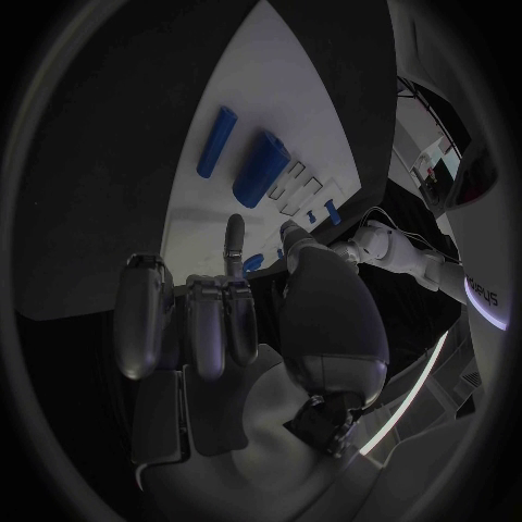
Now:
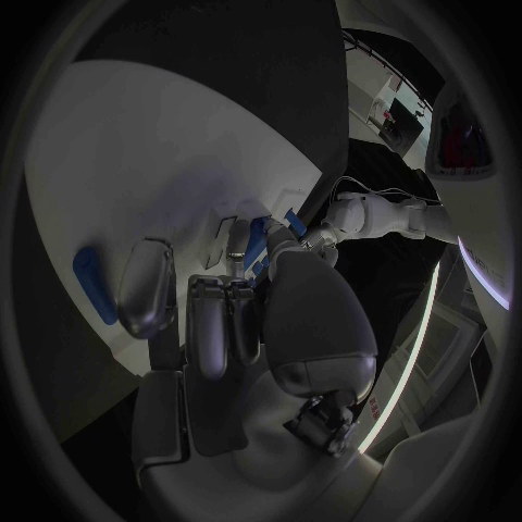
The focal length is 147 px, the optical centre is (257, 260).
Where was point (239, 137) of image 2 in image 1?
[322, 117]
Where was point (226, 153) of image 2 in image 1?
[312, 122]
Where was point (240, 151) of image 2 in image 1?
[319, 127]
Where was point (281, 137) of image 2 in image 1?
[342, 134]
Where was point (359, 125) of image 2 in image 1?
[402, 171]
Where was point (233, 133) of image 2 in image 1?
[320, 112]
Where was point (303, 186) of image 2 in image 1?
[344, 188]
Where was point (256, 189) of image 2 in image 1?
[316, 162]
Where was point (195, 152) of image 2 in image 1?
[299, 109]
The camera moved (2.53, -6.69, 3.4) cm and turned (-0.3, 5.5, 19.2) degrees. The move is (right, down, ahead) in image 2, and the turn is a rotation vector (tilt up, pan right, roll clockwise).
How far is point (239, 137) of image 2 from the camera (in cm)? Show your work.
In image 1: (322, 117)
Lens distortion: too large to triangulate
Depth by eye ~ 8.5 cm
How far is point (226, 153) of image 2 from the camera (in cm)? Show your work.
In image 1: (312, 122)
Lens distortion: too large to triangulate
Depth by eye ~ 8.7 cm
